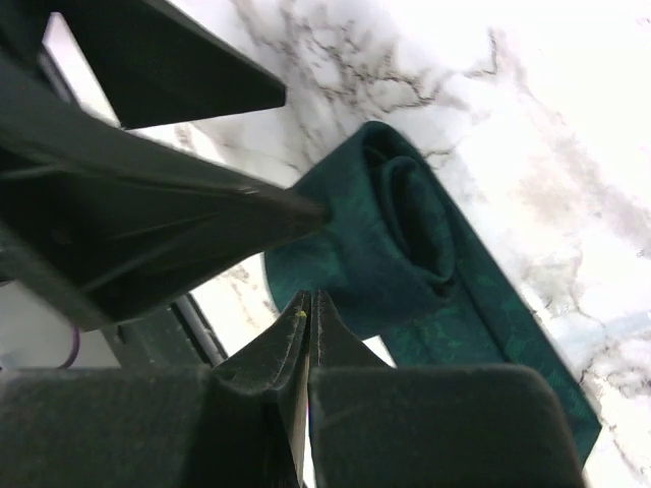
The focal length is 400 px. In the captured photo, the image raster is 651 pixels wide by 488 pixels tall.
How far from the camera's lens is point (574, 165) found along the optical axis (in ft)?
0.492

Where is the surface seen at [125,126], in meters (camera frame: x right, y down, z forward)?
(-0.095, -0.056, 0.185)

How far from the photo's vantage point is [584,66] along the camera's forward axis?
141 mm

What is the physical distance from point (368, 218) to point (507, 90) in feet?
0.248

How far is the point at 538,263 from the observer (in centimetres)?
16.5

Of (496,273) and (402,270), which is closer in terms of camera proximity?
(402,270)

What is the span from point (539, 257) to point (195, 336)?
0.870 ft

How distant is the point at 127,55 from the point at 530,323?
0.201 meters

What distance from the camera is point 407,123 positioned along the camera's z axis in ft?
0.596

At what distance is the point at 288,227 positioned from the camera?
5.48 inches

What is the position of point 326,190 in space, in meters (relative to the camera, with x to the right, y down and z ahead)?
(-0.001, -0.021, 0.155)

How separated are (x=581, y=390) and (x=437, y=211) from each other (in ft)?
0.321

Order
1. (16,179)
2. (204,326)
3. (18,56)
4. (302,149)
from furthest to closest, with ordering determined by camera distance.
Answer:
(204,326), (302,149), (18,56), (16,179)

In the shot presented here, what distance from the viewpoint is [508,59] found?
0.153 m

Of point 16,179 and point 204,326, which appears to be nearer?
point 16,179

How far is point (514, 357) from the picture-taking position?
17.5 centimetres

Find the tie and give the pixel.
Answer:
(407,234)

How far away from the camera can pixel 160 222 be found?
121mm
